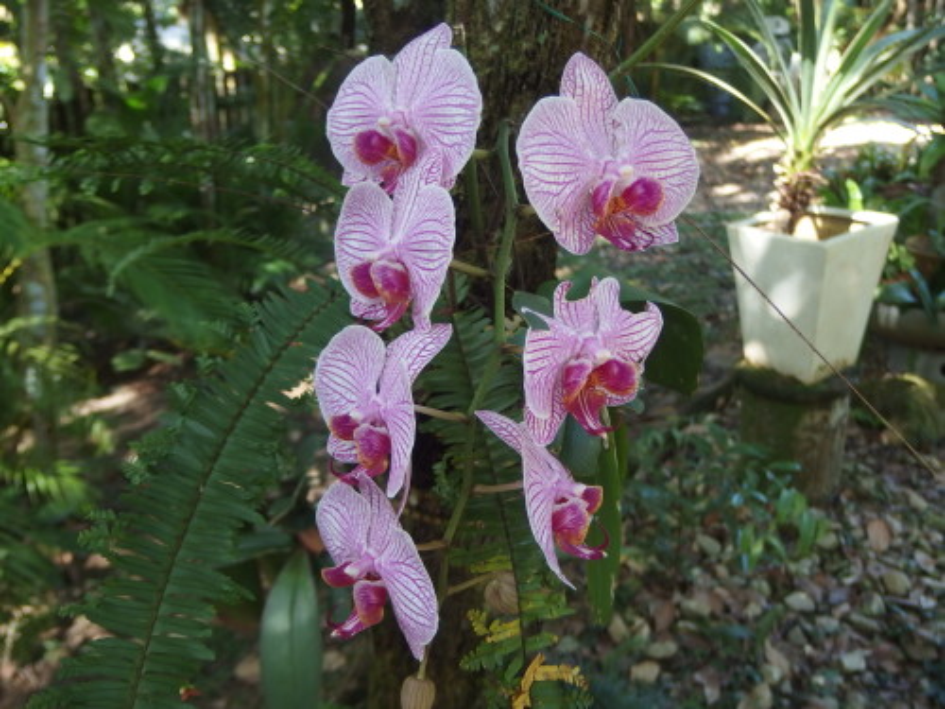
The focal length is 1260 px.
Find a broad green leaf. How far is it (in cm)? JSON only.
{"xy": [671, 343], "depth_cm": 82.0}
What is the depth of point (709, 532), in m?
1.74
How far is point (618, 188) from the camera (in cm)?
64.1
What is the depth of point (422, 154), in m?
0.66
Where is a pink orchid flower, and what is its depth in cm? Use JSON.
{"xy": [605, 165], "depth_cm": 63.9}
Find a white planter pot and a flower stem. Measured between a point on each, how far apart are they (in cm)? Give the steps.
White planter pot: pixel (807, 290), depth ≈ 163.5 cm
Flower stem: pixel (494, 356), depth ≈ 67.7 cm
Offset across the image ≈ 43.1 cm
Depth offset = 163.5 - 67.7 = 95.8 cm
Straight-line distance = sqrt(offset across the image^2 + depth offset^2) = sqrt(43.1^2 + 95.8^2) = 105.0 cm
